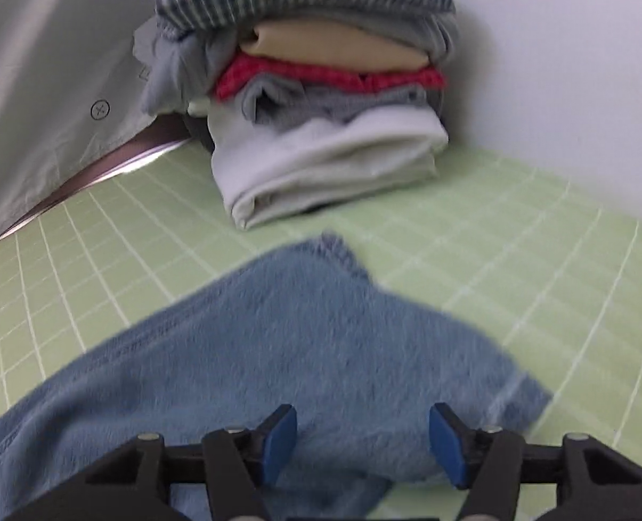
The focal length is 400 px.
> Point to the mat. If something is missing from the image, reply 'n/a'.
<598, 291>
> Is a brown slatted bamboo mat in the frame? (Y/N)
N
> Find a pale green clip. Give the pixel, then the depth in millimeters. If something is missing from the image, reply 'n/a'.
n/a
